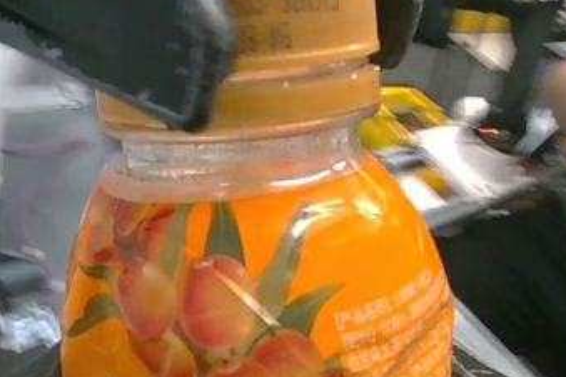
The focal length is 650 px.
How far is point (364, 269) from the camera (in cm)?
8.6
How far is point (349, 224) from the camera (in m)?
0.087
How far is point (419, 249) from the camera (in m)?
0.097
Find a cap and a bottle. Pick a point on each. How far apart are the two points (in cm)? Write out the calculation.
Cap: pixel (304, 7), depth: about 8.1 cm
Bottle: pixel (256, 351), depth: about 8.0 cm
Offset in the image plane: about 4.3 cm
Depth offset = 8.1 - 8.0 = 0.1 cm
Total distance = sqrt(offset in the image plane^2 + depth offset^2) = sqrt(4.3^2 + 0.1^2) = 4.3 cm
